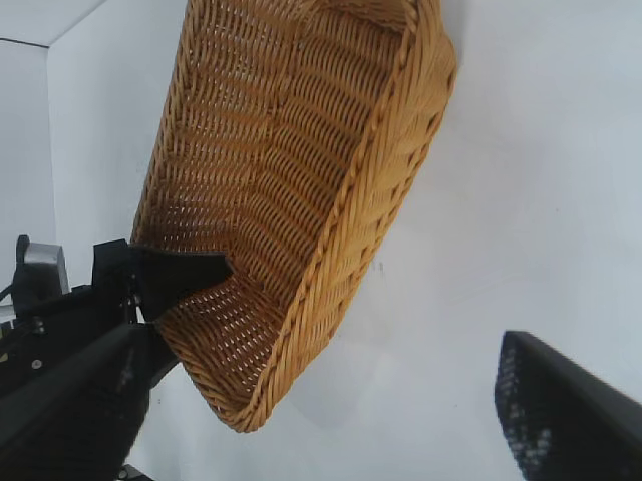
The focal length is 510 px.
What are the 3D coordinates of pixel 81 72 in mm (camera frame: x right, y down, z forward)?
(-288, -196, 607)

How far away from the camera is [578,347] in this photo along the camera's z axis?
9.65 inches

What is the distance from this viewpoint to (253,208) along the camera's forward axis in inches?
15.84

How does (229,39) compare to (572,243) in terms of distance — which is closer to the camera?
(572,243)

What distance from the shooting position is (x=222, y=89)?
1.177 feet

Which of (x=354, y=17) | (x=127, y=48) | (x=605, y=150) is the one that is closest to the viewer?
(x=605, y=150)

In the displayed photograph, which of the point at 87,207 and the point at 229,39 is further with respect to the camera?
the point at 87,207

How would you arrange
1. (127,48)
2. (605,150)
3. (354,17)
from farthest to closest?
(127,48)
(354,17)
(605,150)

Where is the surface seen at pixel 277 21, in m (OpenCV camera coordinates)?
(-0.033, -0.147, 0.348)

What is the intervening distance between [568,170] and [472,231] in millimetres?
56

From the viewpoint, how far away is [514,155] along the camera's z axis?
0.856 feet

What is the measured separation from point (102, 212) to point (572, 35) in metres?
0.509

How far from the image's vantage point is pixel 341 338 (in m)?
0.346

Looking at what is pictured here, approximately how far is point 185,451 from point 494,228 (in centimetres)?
38.0

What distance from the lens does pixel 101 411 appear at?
0.096 meters

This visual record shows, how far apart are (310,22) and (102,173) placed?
344 mm

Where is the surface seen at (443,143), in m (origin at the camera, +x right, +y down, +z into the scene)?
(0.066, -0.053, 0.286)

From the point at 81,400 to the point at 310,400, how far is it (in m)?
0.297

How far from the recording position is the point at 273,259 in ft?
1.275

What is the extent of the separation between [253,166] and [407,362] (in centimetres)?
18.7

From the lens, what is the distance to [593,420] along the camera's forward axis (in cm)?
8.4

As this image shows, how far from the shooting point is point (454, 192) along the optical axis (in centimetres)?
28.3

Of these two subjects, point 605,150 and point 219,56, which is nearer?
point 605,150
